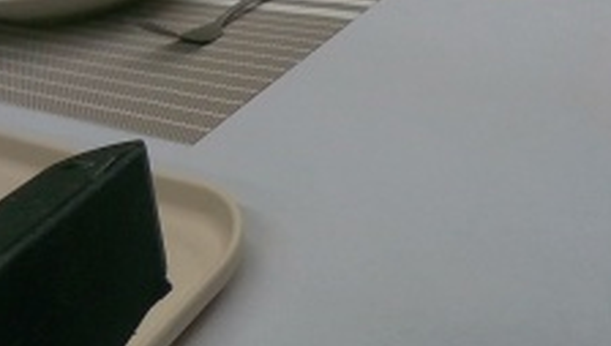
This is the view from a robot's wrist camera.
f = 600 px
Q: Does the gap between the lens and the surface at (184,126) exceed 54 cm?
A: nope
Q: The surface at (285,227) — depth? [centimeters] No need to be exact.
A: 22 cm
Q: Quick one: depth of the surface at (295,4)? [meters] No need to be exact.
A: 0.41 m
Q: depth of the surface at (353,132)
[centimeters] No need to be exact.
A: 26 cm
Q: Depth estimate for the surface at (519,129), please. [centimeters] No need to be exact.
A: 25 cm
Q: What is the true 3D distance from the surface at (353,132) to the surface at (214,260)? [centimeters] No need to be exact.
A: 9 cm
